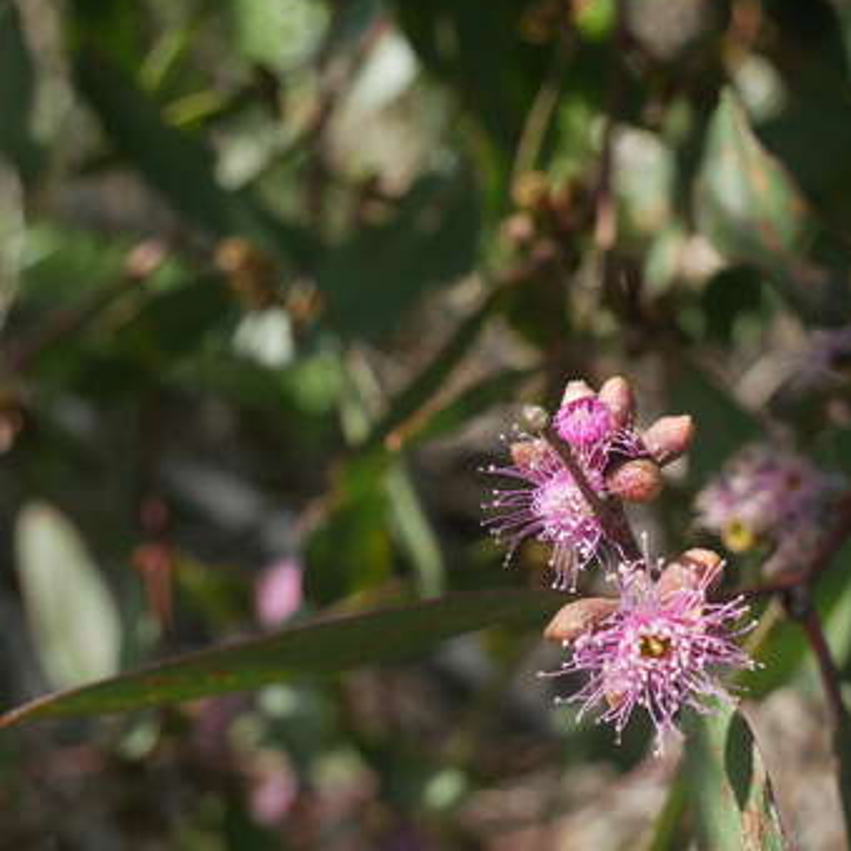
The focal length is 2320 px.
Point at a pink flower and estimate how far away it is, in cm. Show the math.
Pixel: (659, 649)
Endpoints: (579, 712), (739, 599)
Apparent span = √((739 − 579)² + (712 − 599)²) = 196 px
Actual span ≈ 2.5 cm
Distance from the camera = focal length × actual span / apparent span = 2320 × 2.5 / 196 = 29.6 cm
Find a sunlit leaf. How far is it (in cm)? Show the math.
Pixel: (749, 198)
Endpoints: (714, 113), (797, 289)
Apparent span = √((797 − 714)² + (289 − 113)²) = 195 px
Actual span ≈ 2.9 cm
Distance from the camera = focal length × actual span / apparent span = 2320 × 2.9 / 195 = 34.5 cm
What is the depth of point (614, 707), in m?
0.295
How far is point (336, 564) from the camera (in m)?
0.412
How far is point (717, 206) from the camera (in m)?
0.358
